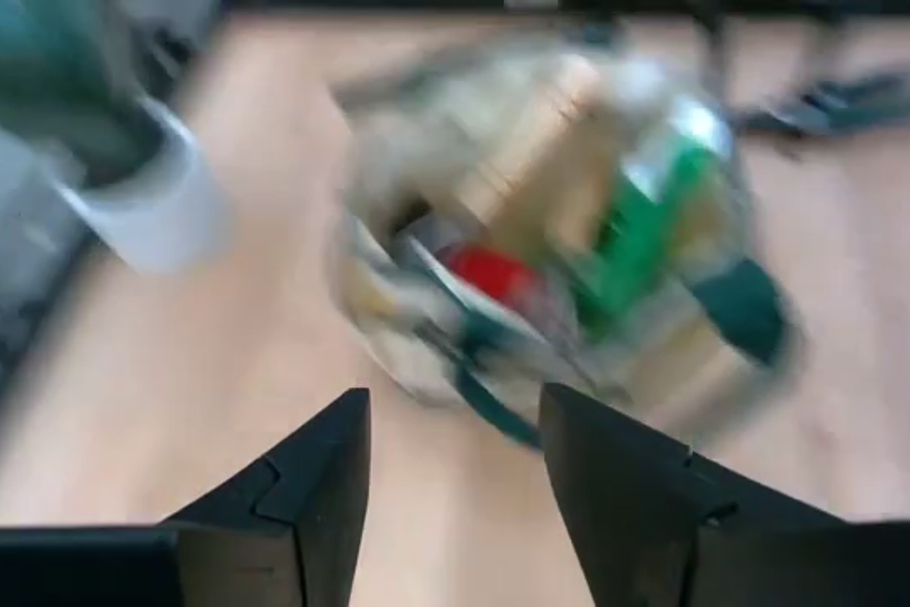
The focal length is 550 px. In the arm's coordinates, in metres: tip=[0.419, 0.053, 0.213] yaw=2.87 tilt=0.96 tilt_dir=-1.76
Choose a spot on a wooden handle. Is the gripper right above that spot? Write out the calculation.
Wooden handle: at (533, 144)
Spot straight below the gripper: (469, 575)
Error right in the image ≈ 0.045 m
Error up in the image ≈ 0.173 m
Image right, in the arm's axes = (cos(yaw), sin(yaw)) = (cos(2.87), sin(2.87)) = (-0.963, 0.268)
Image up, in the arm's axes = (-sin(yaw), cos(yaw)) = (-0.268, -0.963)
Move = error right × image right + error up × image up = 0.045 × (-0.963, 0.268) + 0.173 × (-0.268, -0.963) = (-0.090, -0.155) m
Goal = tip + move = (0.419, 0.053) + (-0.090, -0.155) = (0.329, -0.102) m
Distance to move = √((-0.090)² + (-0.155)²) = 0.179 m
Lined up (within 0.02 m)? 0.179 ≥ 0.02, so no
